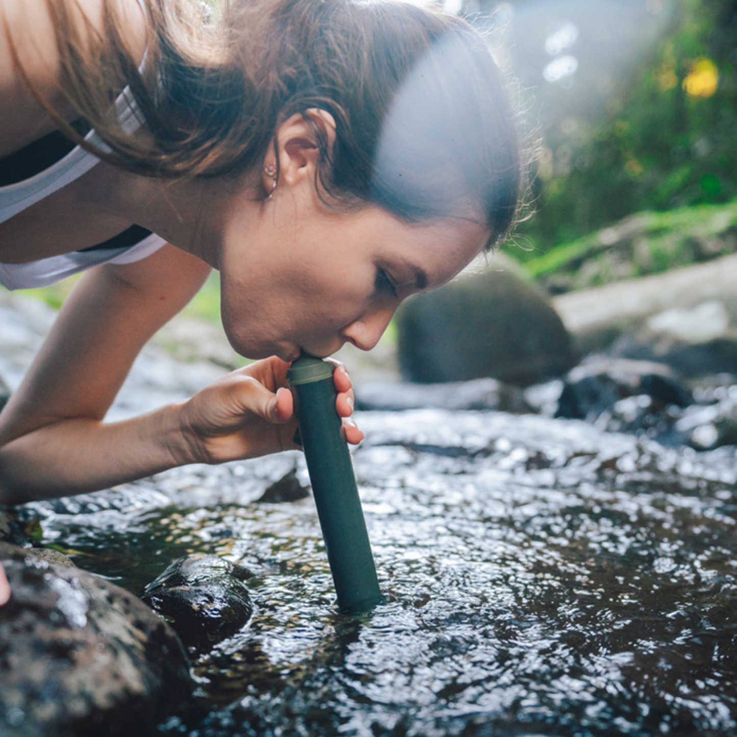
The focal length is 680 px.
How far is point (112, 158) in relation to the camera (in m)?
1.41

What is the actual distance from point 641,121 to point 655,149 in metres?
0.68

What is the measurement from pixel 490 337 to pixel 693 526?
214 inches

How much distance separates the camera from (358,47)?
55.1 inches

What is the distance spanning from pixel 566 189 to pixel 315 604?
49.8 feet

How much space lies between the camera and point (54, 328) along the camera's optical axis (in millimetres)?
2180

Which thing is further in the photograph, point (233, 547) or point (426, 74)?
point (233, 547)

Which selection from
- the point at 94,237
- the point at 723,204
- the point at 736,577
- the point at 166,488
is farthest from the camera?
the point at 723,204

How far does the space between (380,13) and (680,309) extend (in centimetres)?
607

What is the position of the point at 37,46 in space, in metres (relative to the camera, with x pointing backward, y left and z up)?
(-1.33, 0.65, 0.63)

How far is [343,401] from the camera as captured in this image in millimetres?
1536

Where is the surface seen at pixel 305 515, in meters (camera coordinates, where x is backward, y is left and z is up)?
(-2.18, 0.20, -0.47)

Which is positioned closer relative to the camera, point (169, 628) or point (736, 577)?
point (169, 628)

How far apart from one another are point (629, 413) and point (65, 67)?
3805mm

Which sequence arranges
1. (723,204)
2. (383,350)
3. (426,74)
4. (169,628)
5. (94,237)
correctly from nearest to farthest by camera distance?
(169,628) < (426,74) < (94,237) < (383,350) < (723,204)

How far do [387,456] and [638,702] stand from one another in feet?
7.07

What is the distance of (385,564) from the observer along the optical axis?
1711 mm

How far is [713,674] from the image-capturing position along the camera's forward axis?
3.88ft

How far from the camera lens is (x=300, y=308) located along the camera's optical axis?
150cm

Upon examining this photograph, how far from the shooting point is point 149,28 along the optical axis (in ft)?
4.71

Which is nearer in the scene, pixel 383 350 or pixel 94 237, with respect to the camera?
pixel 94 237

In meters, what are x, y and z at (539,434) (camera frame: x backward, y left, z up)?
(-3.75, -0.95, -0.37)

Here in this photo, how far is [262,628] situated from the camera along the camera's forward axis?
52.6 inches
